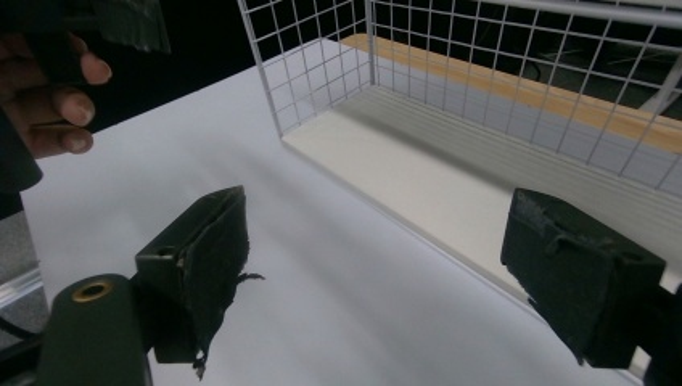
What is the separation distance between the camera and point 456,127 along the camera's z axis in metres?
0.372

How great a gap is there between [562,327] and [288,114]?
425mm

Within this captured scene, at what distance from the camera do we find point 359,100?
1.446ft

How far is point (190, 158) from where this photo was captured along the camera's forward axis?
1.367 ft

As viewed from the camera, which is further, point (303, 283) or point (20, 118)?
point (303, 283)

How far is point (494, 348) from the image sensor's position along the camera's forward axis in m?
0.223

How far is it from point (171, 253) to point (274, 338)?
206mm

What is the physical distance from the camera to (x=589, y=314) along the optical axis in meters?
0.067

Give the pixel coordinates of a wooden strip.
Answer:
[517,89]

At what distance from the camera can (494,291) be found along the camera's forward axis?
0.822ft

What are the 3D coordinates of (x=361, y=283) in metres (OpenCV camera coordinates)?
(0.016, 0.070, 0.268)

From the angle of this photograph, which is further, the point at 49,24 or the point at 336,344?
the point at 336,344

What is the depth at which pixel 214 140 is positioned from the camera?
0.439m

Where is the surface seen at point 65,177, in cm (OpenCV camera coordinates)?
(-33.4, -1.8, 42.1)

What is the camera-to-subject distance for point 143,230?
33.8 centimetres

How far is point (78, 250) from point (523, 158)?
1.414ft

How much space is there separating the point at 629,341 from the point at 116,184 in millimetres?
457

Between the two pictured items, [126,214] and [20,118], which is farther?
[126,214]
